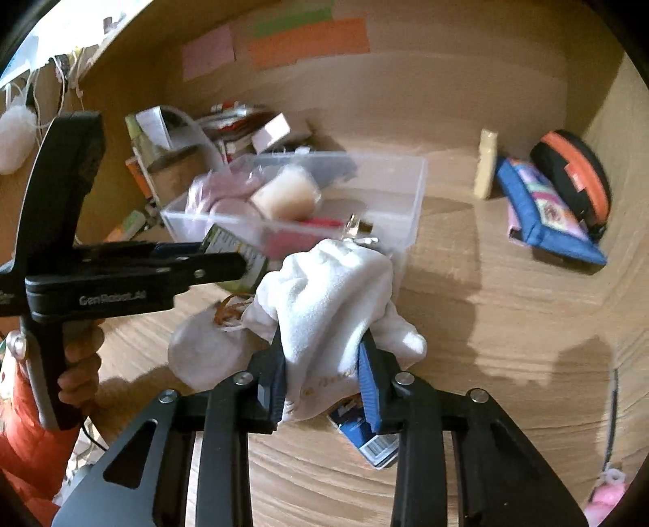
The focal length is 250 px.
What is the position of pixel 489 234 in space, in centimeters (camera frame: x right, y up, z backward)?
(20.0, 4.1, -24.6)

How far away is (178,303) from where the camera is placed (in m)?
0.238

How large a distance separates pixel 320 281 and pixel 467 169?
36.3cm

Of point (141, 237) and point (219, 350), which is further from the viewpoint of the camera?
point (141, 237)

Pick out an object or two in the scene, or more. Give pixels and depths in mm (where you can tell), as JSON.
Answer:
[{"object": "blue packet", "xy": [365, 438], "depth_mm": 121}, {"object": "blue pencil case", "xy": [544, 211]}, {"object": "white drawstring pouch", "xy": [337, 292], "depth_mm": 101}, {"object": "clear plastic container", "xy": [410, 203]}, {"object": "orange-black case", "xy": [572, 174]}, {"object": "white round pouch", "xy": [203, 353], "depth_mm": 155}]

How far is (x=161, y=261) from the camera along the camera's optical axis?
11.5cm

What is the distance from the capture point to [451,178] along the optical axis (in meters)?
0.350

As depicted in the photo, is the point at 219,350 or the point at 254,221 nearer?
the point at 219,350

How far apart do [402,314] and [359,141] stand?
30.4 centimetres

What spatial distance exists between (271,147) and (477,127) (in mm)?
321

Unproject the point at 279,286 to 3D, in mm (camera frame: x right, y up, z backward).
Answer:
(-18, -7, -108)

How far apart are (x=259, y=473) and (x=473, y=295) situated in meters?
0.216

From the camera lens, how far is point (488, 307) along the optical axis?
17.9 centimetres

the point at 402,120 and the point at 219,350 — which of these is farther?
the point at 402,120

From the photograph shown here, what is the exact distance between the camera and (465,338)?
16.4cm

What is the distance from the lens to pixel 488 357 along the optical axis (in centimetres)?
14.7

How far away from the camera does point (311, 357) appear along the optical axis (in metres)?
0.096

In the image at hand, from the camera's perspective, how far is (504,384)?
0.128 m
